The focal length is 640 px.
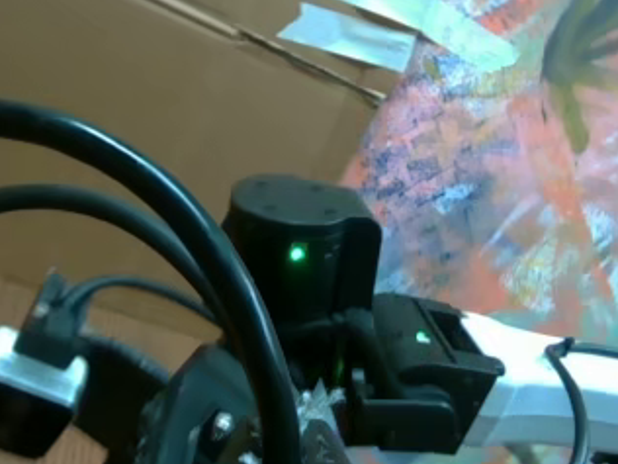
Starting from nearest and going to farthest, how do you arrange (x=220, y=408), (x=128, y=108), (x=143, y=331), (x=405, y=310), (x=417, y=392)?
(x=220, y=408) < (x=417, y=392) < (x=405, y=310) < (x=128, y=108) < (x=143, y=331)

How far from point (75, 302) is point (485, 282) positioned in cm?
88.8

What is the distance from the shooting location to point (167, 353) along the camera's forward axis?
895 millimetres

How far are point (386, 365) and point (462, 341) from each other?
54 millimetres

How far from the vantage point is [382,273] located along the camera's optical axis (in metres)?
1.001

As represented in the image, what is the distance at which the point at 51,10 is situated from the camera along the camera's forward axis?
73.4 cm

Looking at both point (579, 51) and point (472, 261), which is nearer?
point (579, 51)

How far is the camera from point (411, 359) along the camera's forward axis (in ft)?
1.010

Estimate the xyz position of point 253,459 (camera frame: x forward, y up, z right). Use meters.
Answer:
(0.078, -0.028, -0.007)

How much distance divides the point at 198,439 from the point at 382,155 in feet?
2.491

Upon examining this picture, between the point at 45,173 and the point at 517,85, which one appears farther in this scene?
the point at 517,85

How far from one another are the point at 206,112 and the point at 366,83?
0.218 m

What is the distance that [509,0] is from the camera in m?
0.860

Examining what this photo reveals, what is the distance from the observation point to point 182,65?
79.2cm

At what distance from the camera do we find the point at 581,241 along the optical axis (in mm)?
1060

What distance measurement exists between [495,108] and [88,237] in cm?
60.4

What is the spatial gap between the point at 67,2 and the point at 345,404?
24.73 inches

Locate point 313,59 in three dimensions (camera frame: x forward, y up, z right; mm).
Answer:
(825, 224, 6)

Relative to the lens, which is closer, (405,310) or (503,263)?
(405,310)

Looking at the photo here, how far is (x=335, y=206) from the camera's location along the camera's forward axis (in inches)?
11.66

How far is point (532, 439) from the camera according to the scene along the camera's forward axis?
36.0 centimetres

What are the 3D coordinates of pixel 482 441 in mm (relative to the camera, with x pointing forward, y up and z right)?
(342, -111, 92)

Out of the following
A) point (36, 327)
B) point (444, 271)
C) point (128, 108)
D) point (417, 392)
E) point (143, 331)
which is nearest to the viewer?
point (36, 327)
